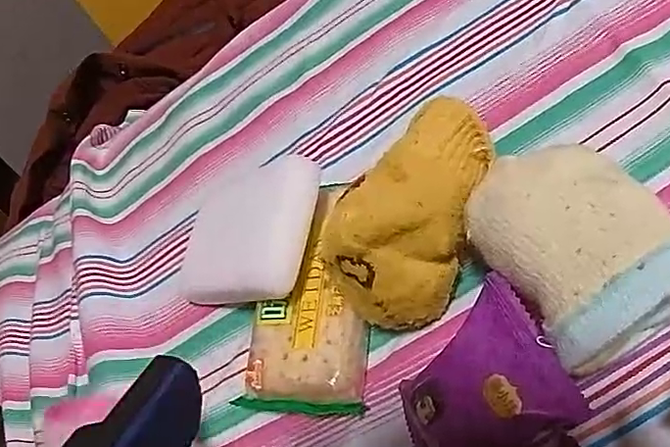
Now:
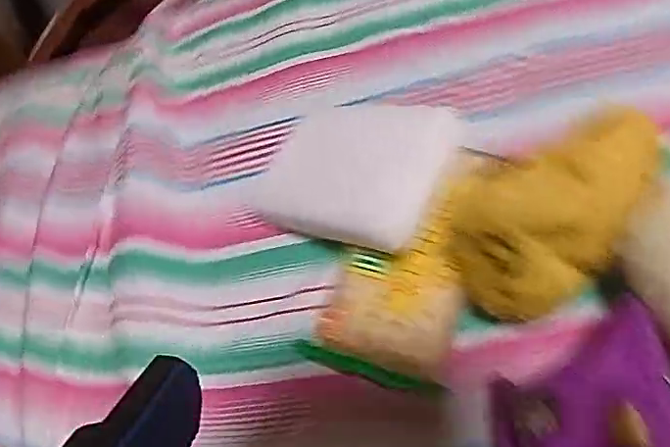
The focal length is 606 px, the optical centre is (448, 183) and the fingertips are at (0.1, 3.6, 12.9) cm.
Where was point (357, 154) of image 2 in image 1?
[241, 222]
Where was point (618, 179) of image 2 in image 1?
[433, 168]
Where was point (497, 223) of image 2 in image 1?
[342, 244]
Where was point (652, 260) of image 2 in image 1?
[492, 233]
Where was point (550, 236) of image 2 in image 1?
[392, 240]
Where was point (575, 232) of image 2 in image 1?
[415, 230]
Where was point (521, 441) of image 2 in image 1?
[423, 434]
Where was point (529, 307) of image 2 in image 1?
[406, 310]
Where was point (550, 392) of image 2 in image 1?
[431, 382]
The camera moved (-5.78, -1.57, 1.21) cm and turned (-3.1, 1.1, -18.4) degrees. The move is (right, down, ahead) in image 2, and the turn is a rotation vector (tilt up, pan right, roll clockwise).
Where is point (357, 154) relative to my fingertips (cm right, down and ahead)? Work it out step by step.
Match in image 1: (241, 222)
Lens distortion: too large to triangulate
Estimated depth ≈ 23.7 cm
Right of the camera = (x − centre x) × depth ÷ focal length = (357 − 448) × 23.7 ÷ 606 = -3.6 cm
Down from the camera = (y − centre y) × depth ÷ focal length = (154 − 183) × 23.7 ÷ 606 = -1.1 cm
Offset = (right, down, depth) − fingertips = (-3.6, -1.1, 23.7) − (0.1, 3.6, 12.9) = (-3.7, -4.7, 10.8) cm
Would the fingertips close on that exact spot? no
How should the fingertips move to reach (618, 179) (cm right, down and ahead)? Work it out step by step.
Match in image 1: (433, 168)
Lens distortion: small
Without the rotation = (433, 168) rotated by (3.1, -1.1, 18.4) degrees = (432, 130)
Shift in x = 432 − 618 = -186 px
Pixels from centre = 432 − 448 = -16 px
Depth = (focal length × move right − pixels from centre × move ahead) ÷ shift = (606 × (-5.78) − (-16) × 1.21) ÷ (-186) = (-3502.68 − (-19.36)) ÷ (-186) = -3483.32 ÷ (-186) = 18.7 cm
Right of the camera ≈ 5.4 cm
Down from the camera ≈ -0.1 cm
Offset = (right, down, depth) − fingertips = (5.4, -0.1, 18.7) − (0.1, 3.6, 12.9) = (5.3, -3.7, 5.8) cm
Would the fingertips close on that exact spot? no
